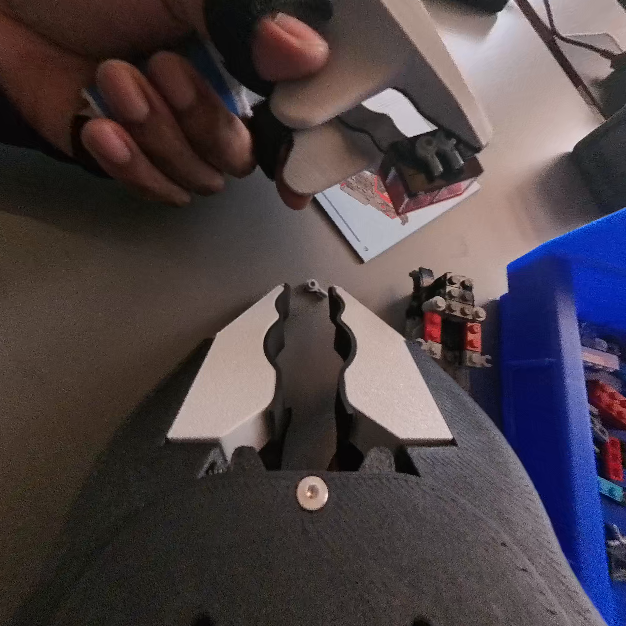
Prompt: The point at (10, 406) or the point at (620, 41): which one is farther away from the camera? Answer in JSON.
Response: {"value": "point at (620, 41)"}

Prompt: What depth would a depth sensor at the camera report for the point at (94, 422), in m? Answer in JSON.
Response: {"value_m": 0.126}

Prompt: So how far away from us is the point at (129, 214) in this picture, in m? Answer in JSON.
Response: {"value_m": 0.156}

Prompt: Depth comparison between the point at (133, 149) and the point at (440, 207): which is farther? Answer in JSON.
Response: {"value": "point at (440, 207)"}

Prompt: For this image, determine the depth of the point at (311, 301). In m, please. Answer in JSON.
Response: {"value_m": 0.162}

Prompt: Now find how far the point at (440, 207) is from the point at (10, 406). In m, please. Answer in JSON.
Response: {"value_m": 0.278}

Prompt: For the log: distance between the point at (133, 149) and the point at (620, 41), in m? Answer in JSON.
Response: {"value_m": 0.552}

